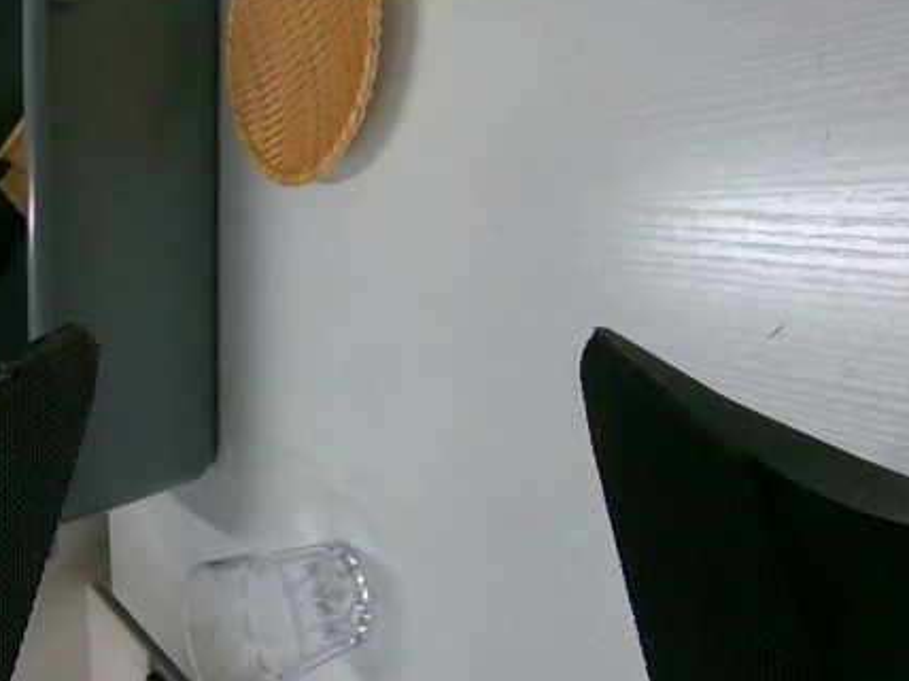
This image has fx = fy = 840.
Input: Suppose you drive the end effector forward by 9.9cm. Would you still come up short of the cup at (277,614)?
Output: No.
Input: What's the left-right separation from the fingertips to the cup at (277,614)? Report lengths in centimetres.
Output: Left: 5cm.
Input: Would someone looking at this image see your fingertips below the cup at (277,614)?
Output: No.
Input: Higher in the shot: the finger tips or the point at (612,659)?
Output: The finger tips.
